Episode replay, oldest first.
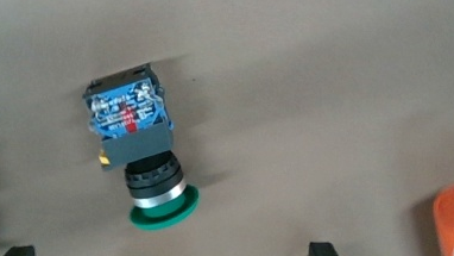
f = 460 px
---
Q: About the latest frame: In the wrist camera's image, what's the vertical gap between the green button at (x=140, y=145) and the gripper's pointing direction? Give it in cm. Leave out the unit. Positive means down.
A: -2.5
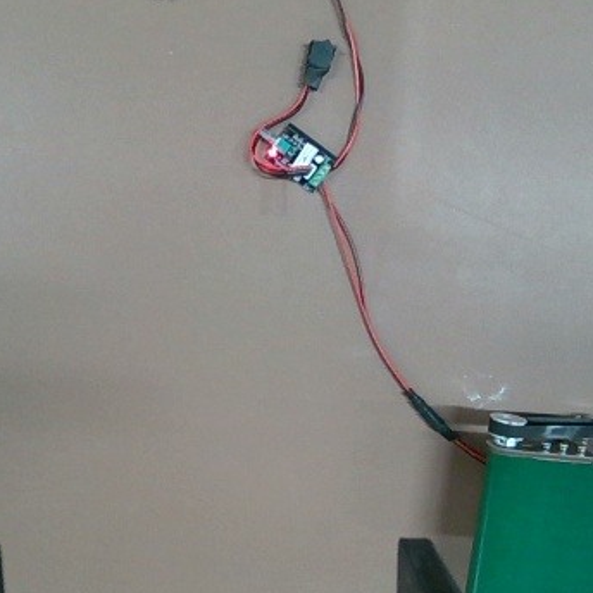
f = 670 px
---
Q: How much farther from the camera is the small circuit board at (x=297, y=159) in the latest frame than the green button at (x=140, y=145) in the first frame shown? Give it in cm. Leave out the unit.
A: 31.3
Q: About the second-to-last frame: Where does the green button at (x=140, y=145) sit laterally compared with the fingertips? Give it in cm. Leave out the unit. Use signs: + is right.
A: -2.0
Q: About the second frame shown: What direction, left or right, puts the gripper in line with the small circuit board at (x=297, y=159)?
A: right
